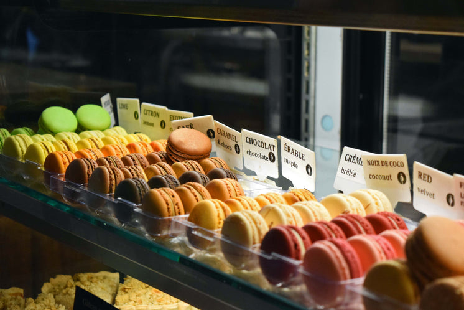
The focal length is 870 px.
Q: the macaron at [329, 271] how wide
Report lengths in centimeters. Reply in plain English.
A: Looks like 4.8 centimeters.
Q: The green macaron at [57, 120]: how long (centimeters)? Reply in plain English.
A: About 4.6 centimeters, I think.
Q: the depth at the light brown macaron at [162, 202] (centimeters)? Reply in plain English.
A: About 71.4 centimeters from the camera.
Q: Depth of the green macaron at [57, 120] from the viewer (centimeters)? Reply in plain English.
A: That's 106.3 centimeters.
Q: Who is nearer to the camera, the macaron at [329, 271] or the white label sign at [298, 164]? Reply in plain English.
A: It looks like the macaron is nearer.
